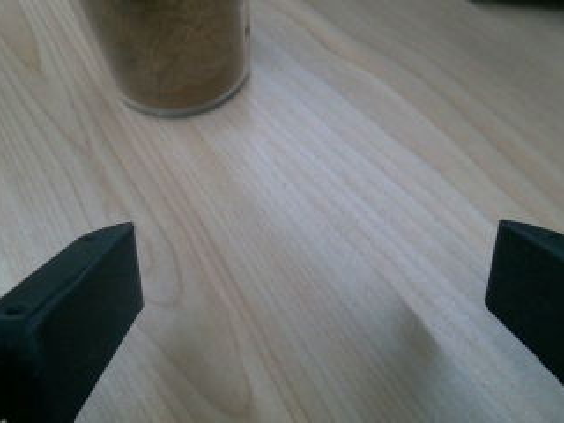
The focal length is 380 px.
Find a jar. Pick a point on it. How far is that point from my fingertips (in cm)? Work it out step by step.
Where the fingertips would meet: at (308, 233), depth ≈ 11.2 cm
Jar: at (173, 43), depth ≈ 10.7 cm
Forward = object depth - fingertip depth = 10.7 - 11.2 = -0.5 cm
Right of the fingertips ≈ -3.8 cm
Down from the fingertips ≈ -5.4 cm
Straight-line distance = √(forward² + right² + down²) = √((-0.5)² + (-3.8)² + (-5.4)²) = 6.6 cm
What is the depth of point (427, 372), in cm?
9.7
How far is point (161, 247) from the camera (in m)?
0.108
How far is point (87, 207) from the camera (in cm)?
11.2
